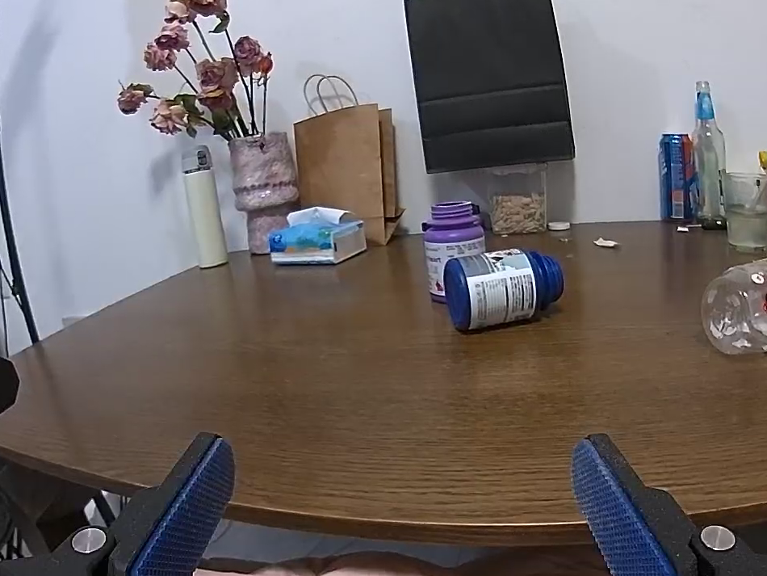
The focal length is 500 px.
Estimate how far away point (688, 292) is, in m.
0.455
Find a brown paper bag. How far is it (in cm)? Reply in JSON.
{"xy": [345, 154], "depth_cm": 90.1}
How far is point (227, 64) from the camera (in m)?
0.779
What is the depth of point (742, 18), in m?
0.685
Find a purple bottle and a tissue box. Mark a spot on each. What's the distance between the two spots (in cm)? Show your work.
Purple bottle: pixel (453, 231), depth ≈ 48.9 cm
Tissue box: pixel (319, 235), depth ≈ 77.1 cm
Difference in the image plane ≈ 18.6 cm
Depth difference = 77.1 - 48.9 = 28.2 cm
Distance = √(difference in the image plane² + depth difference²) = √(18.6² + 28.2²) = 33.8 cm
